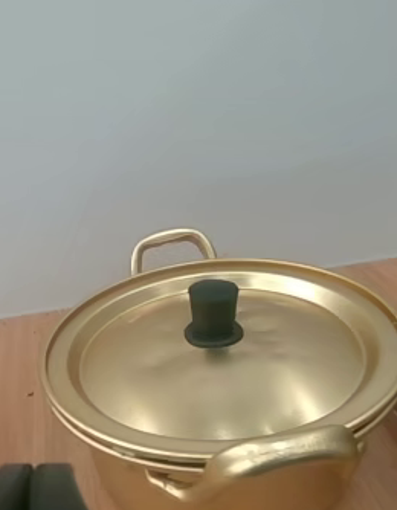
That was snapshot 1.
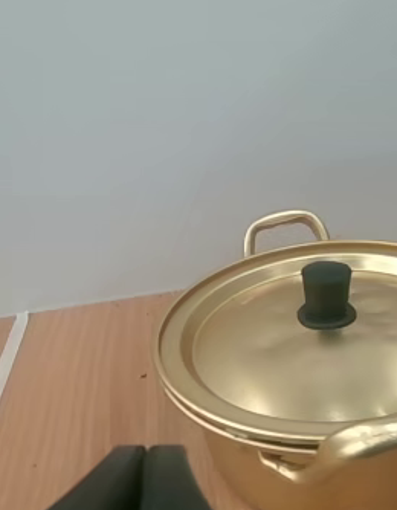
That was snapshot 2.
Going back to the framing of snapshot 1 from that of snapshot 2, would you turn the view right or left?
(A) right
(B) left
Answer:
A
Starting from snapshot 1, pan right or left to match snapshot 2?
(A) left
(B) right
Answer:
A
